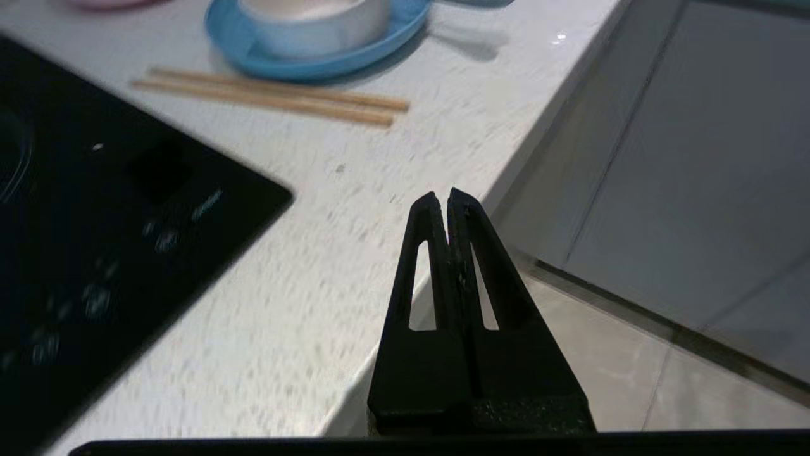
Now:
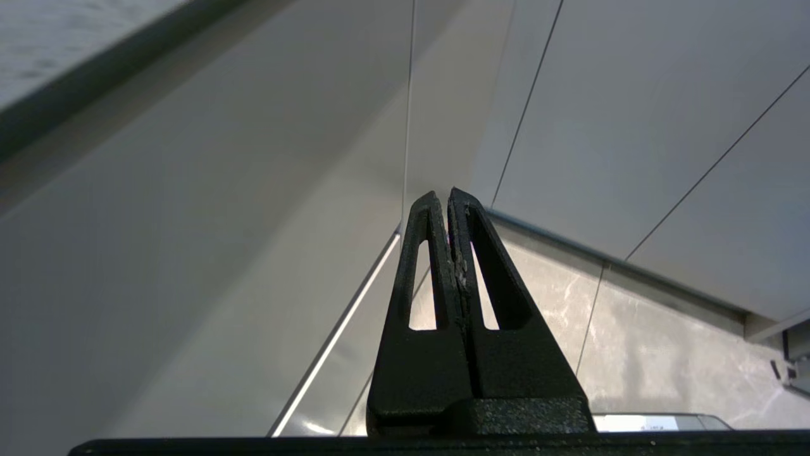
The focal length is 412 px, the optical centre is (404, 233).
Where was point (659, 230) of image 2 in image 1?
[732, 310]
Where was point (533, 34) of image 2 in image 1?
[599, 144]
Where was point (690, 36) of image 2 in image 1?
[753, 162]
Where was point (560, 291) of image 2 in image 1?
[628, 353]
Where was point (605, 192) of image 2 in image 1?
[674, 272]
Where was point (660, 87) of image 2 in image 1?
[725, 197]
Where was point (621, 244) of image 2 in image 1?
[692, 316]
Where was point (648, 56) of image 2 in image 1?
[712, 173]
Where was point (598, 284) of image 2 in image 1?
[669, 347]
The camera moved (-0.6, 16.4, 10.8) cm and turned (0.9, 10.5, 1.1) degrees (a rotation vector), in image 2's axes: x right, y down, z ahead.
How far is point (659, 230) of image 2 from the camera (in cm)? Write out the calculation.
Same point in image 1: (732, 310)
Lens distortion: small
Corrected for the turn = (732, 310) rotated by (-0.9, -10.5, -1.1) degrees = (625, 303)
Parallax in y = 303 - 230 = 73 px
Pixels from centre = 303 - 233 = 70 px
Depth = (focal length * move down - pixels from centre * move ahead) / parallax = (412 * 16.4 - 70 * 10.8) / 73 = (6756.8 - 756) / 73 = 6000.8 / 73 = 82.2 cm
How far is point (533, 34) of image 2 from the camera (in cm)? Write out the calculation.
Same point in image 1: (599, 144)
Lens distortion: small
Corrected for the turn = (599, 144) rotated by (-0.9, -10.5, -1.1) degrees = (511, 154)
Parallax in y = 154 - 34 = 120 px
Pixels from centre = 154 - 233 = -79 px
Depth = (focal length * move down - pixels from centre * move ahead) / parallax = (412 * 16.4 - (-79) * 10.8) / 120 = (6756.8 - (-853.2)) / 120 = 7610 / 120 = 63.4 cm
